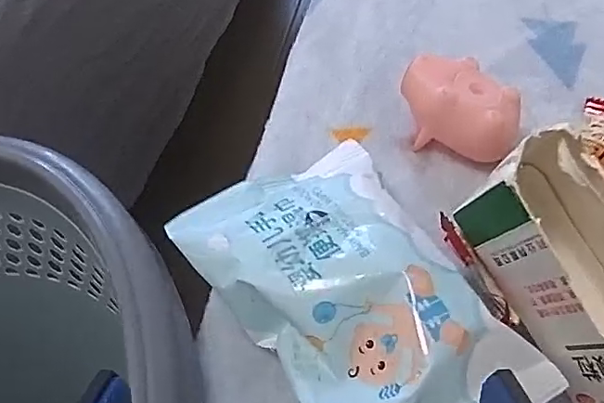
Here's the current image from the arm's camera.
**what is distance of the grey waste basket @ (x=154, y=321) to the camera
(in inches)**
approx. 6.3 in

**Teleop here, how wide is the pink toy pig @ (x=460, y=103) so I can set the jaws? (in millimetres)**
approx. 45 mm

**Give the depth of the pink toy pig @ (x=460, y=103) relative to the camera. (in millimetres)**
approx. 193 mm

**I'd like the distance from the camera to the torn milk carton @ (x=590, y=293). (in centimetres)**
approx. 12.4 cm

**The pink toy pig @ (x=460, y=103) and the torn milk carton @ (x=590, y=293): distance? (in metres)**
approx. 0.094 m

